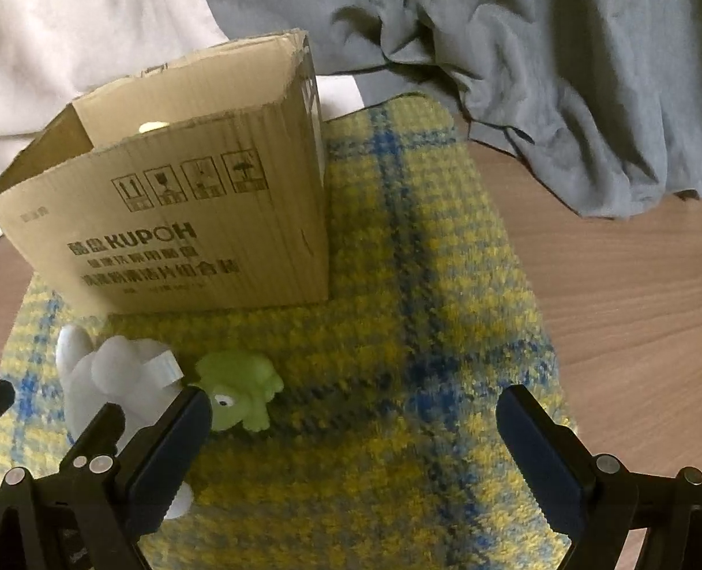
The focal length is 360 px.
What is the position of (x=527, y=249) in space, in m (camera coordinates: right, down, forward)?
(0.148, -0.030, 0.272)

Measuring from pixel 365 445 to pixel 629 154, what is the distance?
352mm

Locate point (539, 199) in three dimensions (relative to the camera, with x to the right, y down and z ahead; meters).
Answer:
(0.185, -0.084, 0.309)

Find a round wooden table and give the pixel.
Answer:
[665,307]

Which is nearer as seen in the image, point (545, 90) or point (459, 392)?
point (459, 392)

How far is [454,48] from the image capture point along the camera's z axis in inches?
11.56

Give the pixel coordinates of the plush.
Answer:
[117, 382]

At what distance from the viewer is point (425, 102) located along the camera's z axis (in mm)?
420

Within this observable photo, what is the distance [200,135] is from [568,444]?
0.17 metres

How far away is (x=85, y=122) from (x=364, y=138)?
0.984 feet

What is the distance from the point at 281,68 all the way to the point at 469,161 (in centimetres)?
20.7

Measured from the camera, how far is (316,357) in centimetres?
22.8

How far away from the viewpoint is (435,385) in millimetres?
208

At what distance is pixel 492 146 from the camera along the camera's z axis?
36.3 cm

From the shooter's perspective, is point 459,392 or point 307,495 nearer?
point 307,495

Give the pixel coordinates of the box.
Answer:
(175, 226)

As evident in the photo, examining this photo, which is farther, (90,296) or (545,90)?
(545,90)

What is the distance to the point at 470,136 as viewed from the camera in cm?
37.0

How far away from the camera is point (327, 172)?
0.34 m

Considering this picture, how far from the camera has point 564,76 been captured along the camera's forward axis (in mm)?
307
